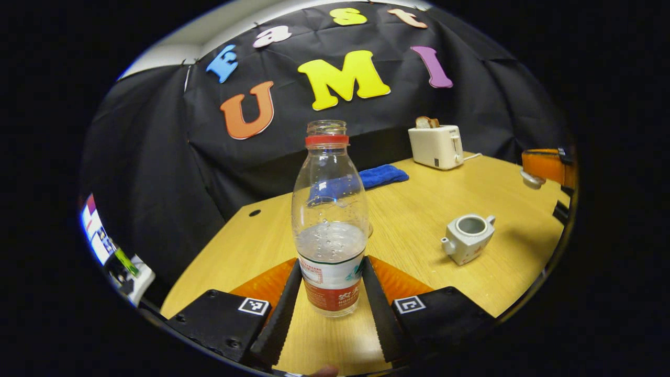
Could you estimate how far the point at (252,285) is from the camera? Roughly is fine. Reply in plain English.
The distance from the camera to the point at (252,285) is 9 centimeters.
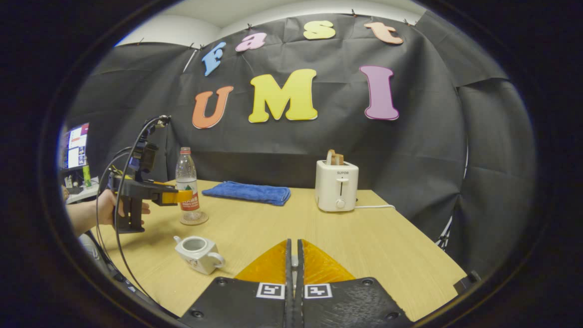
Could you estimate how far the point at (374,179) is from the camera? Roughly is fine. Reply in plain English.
The distance from the camera to the point at (374,179) is 64 centimeters.
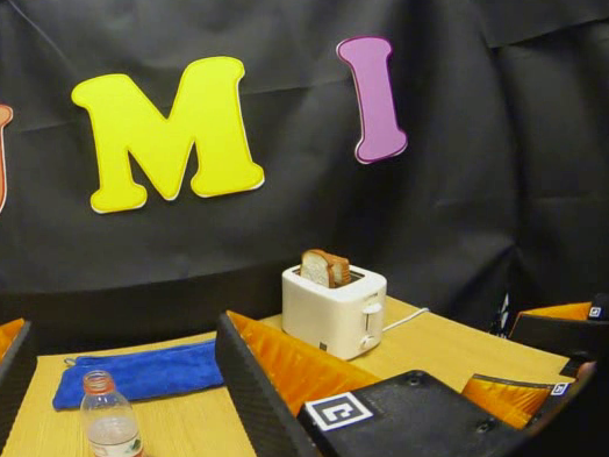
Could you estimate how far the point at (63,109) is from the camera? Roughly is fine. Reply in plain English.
The distance from the camera to the point at (63,109) is 53 centimeters.
